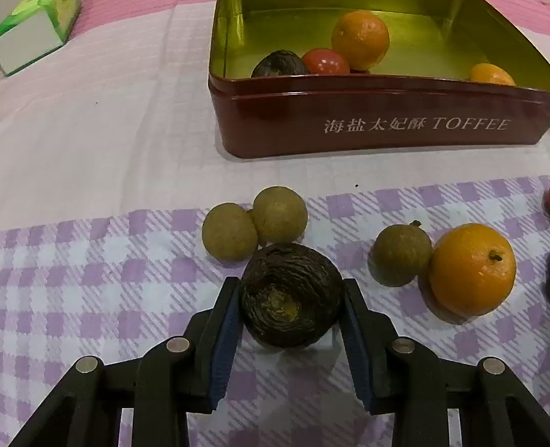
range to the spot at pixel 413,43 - 21 centimetres.
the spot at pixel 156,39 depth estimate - 23 centimetres.
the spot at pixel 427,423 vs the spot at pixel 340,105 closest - The spot at pixel 427,423.
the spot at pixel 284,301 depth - 11 centimetres.
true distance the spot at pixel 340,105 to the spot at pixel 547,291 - 16 centimetres.
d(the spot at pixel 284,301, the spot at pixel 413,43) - 24 centimetres.
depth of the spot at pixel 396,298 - 13 centimetres.
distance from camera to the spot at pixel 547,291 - 12 centimetres.
